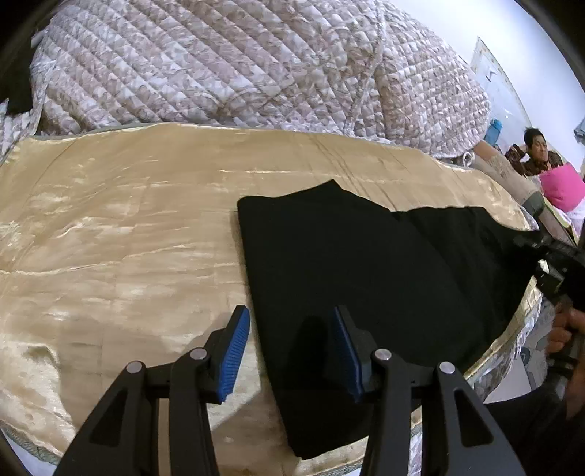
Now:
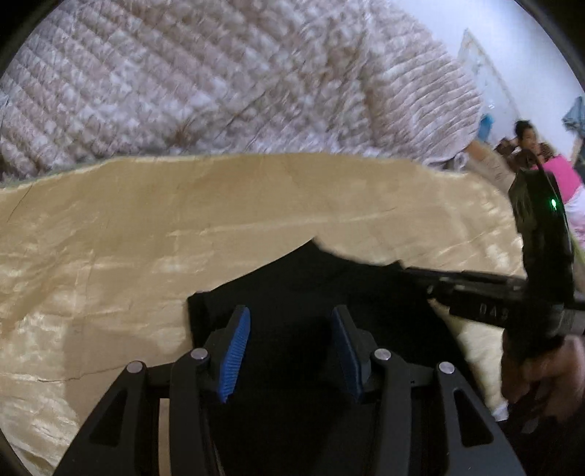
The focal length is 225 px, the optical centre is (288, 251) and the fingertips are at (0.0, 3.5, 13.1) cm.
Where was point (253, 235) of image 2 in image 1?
[286, 178]
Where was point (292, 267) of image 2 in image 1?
[314, 205]
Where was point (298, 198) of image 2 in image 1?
[321, 160]
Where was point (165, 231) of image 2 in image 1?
[214, 169]
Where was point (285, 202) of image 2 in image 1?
[310, 161]
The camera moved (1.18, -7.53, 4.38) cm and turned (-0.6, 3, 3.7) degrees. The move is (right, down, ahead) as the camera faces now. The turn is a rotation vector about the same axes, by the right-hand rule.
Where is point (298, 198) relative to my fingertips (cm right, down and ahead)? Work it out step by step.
Same point in image 1: (321, 160)
Lens distortion: too large to triangulate
Depth by eye ≈ 27.1 cm
Right of the camera = (x - centre x) × depth / focal length = (298 - 288) × 27.1 / 225 = 1.2 cm
Down from the camera = (y - centre y) × depth / focal length = (198 - 251) × 27.1 / 225 = -6.4 cm
Offset = (right, down, depth) - fingertips = (1.2, -6.4, 27.1) - (0.0, 3.5, 13.1) = (1.2, -9.9, 14.0) cm
Between the fingers? no
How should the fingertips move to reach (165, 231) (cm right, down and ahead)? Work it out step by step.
Same point in image 1: (214, 169)
Lens distortion: too large to triangulate
Depth by eye ≈ 19.5 cm
Right of the camera ≈ -12.0 cm
Down from the camera ≈ -1.9 cm
Offset = (right, down, depth) - fingertips = (-12.0, -1.9, 19.5) - (0.0, 3.5, 13.1) = (-12.0, -5.4, 6.4) cm
Between the fingers? no
